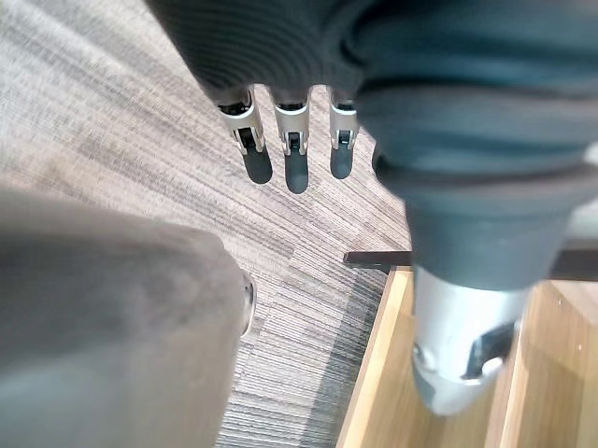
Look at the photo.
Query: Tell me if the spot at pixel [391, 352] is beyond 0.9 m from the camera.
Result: No.
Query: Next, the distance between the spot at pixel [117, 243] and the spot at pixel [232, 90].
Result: ~0.052 m.
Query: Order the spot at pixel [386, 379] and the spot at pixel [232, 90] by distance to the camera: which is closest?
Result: The spot at pixel [232, 90].
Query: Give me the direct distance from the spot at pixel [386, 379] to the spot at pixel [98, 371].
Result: ~0.377 m.
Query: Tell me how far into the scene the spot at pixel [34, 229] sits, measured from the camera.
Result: ~0.087 m.
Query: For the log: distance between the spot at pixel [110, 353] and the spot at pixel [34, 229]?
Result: ~0.048 m.
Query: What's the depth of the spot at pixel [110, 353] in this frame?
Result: ~0.077 m.
